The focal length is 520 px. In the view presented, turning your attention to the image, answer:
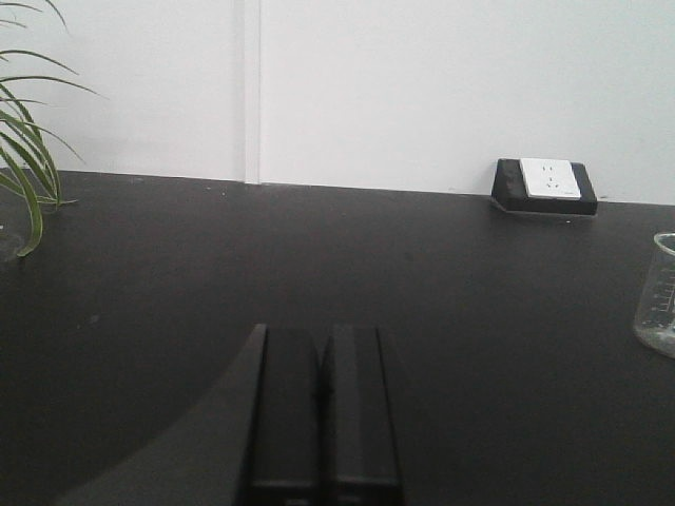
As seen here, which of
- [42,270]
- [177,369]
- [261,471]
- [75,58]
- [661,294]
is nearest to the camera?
[261,471]

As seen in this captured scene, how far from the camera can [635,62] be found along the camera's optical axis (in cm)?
85.1

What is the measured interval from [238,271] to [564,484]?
370mm

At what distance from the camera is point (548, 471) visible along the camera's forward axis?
0.329 meters

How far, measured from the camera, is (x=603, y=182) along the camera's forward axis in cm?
92.5

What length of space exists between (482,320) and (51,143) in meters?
0.775

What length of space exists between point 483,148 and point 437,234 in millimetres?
260

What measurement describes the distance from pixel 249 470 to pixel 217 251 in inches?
22.17

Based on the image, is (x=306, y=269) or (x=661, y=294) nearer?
(x=661, y=294)

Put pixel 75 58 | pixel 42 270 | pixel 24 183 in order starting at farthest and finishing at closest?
pixel 75 58
pixel 24 183
pixel 42 270

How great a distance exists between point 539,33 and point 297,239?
0.526 metres

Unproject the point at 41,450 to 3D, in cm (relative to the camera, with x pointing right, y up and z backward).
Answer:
(-17.3, -13.5, -32.0)

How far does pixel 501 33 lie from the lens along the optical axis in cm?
83.8

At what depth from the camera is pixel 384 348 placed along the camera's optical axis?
10.7cm

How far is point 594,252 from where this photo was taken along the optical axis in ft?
2.295

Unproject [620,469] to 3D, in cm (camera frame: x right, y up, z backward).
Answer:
(18.9, -15.3, -33.3)

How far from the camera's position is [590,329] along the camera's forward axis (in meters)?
0.504

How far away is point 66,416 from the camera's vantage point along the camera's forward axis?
0.348 meters

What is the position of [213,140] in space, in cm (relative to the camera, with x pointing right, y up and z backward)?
(-19.3, 15.5, -89.9)

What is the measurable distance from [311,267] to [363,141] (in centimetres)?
36.8

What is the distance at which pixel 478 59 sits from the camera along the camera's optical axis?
85.3cm

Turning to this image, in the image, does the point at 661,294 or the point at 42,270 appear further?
the point at 42,270

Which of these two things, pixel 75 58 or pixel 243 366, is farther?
pixel 75 58
